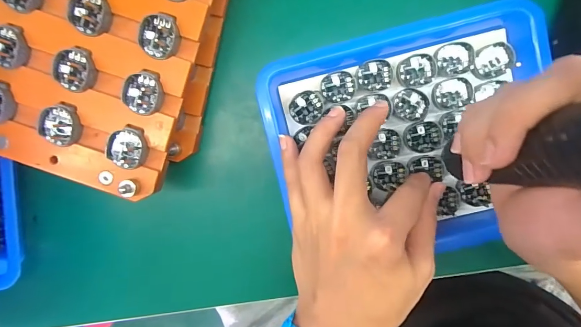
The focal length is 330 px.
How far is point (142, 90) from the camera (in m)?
0.22
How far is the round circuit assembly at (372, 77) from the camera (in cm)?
26.0
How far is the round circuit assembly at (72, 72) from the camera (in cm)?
22.7
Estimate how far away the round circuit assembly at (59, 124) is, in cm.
23.0
